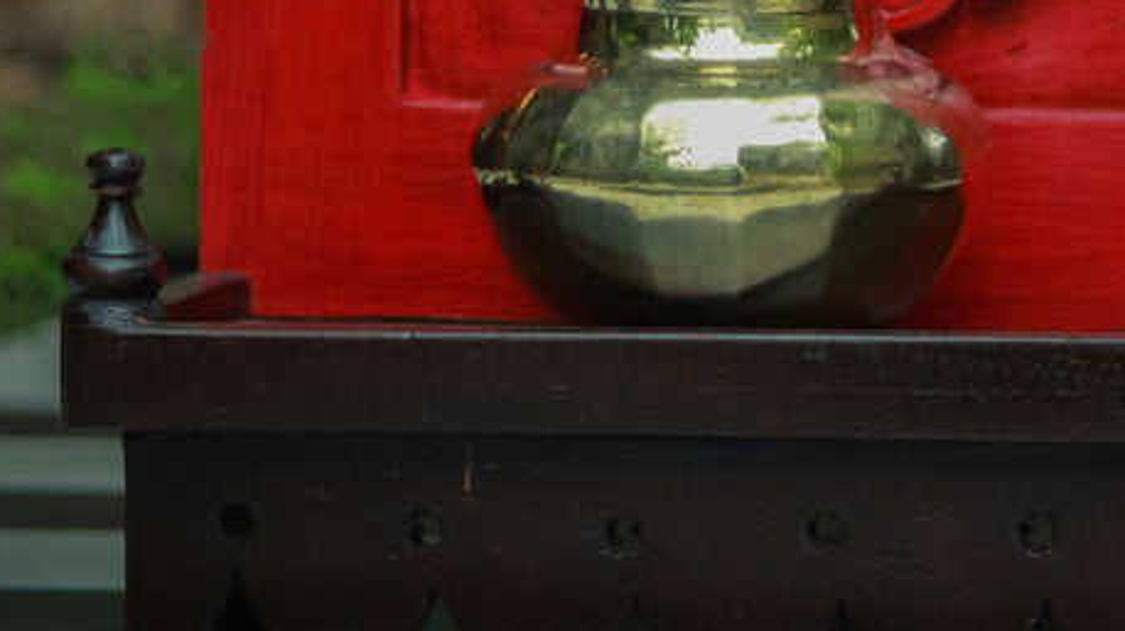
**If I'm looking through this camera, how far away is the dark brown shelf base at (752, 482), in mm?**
I'd estimate 1136 mm.

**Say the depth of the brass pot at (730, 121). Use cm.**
I'd estimate 112.4 cm.

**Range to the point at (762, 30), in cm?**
Its depth is about 114.0 cm.

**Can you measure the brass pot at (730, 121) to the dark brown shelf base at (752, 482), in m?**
I get 0.081 m.

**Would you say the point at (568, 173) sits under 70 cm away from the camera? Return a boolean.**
False

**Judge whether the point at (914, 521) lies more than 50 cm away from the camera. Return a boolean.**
True

